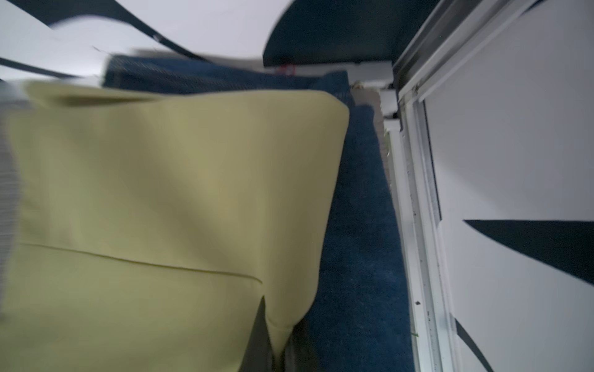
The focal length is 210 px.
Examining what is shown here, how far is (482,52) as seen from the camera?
0.550 feet

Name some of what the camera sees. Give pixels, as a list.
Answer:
- olive skirt (161, 193)

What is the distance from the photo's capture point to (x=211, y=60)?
0.650 feet

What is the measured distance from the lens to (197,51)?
18.9 centimetres

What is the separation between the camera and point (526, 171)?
0.468 feet

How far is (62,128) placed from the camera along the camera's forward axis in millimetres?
118

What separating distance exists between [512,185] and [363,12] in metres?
0.165

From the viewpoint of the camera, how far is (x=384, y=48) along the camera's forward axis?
197mm

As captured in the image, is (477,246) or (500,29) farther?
(477,246)

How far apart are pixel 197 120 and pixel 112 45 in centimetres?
15.3

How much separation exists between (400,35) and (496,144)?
0.116 m

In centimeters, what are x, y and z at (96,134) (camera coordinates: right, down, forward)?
(-10.2, -2.7, 11.4)

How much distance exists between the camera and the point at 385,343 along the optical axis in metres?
0.123

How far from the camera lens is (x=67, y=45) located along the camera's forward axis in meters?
0.177

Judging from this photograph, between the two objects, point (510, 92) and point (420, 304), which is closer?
point (510, 92)

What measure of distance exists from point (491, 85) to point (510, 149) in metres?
0.051

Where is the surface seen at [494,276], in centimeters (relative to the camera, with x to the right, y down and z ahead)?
(16.9, 6.6, 16.6)

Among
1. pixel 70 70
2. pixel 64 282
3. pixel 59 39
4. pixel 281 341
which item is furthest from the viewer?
pixel 70 70
